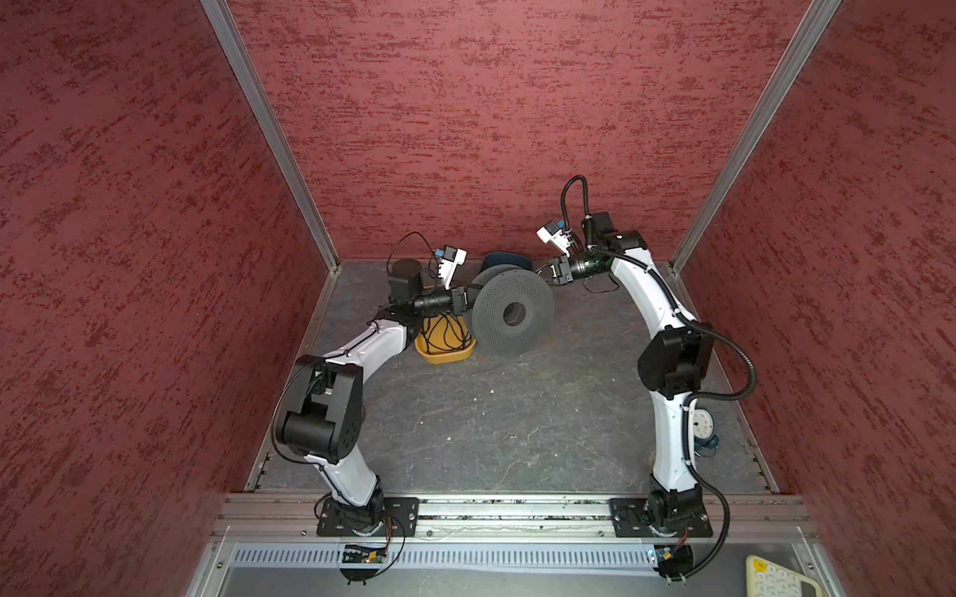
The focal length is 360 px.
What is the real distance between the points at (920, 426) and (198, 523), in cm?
128.2
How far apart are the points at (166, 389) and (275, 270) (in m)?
0.397
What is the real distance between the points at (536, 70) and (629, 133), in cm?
28.6
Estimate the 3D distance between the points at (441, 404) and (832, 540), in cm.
84.8
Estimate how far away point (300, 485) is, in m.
0.804
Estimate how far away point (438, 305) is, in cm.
76.6
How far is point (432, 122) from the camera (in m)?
0.890
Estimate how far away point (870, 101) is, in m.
0.636
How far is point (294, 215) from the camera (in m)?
1.049
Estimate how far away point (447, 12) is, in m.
0.721
